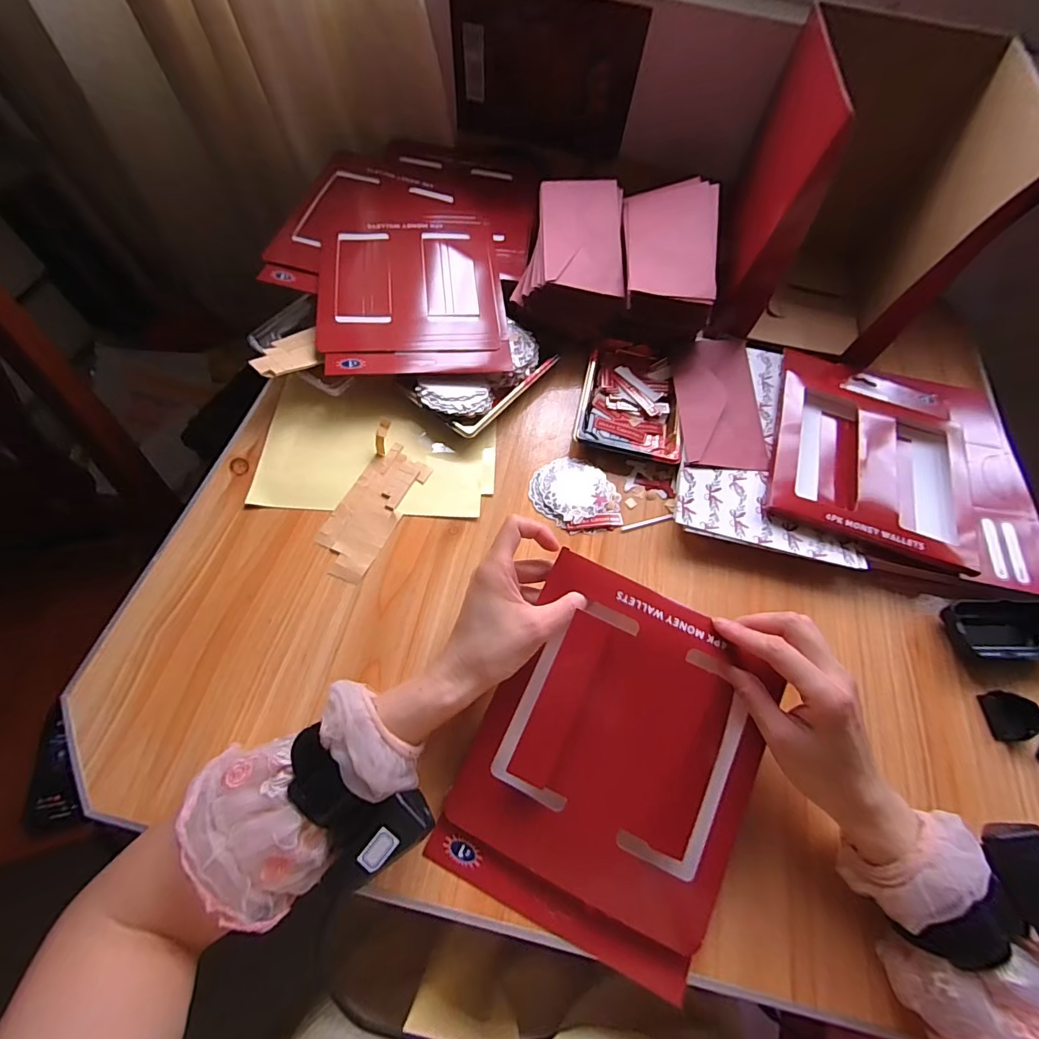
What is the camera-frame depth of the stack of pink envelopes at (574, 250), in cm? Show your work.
Opposite edges: (574, 180), (574, 338)
True span across the line of sight ≈ 19.1 cm
Span in the image = 338 - 180 = 158 px
Focal length ≈ 470 px
Depth = focal length · true span / span in the image = 470 · 19.1 / 158 = 56.8 cm
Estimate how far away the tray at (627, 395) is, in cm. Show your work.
Opposite edges: (627, 342), (627, 455)
True span across the line of sight ≈ 12.6 cm
Span in the image = 455 - 342 = 113 px
Depth = focal length · true span / span in the image = 470 · 12.6 / 113 = 52.4 cm
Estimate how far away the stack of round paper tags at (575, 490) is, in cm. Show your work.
Opposite edges: (528, 496), (620, 496)
True span across the line of sight ≈ 9.4 cm
Span in the image = 620 - 528 = 92 px
Depth = focal length · true span / span in the image = 470 · 9.4 / 92 = 48.0 cm
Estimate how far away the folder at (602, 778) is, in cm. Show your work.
Opposite edges: (694, 610), (550, 932)
True span across the line of sight ≈ 25.3 cm
Span in the image = √((694 - 550)² + (932 - 610)²) = 353 px
Depth = focal length · true span / span in the image = 470 · 25.3 / 353 = 33.7 cm
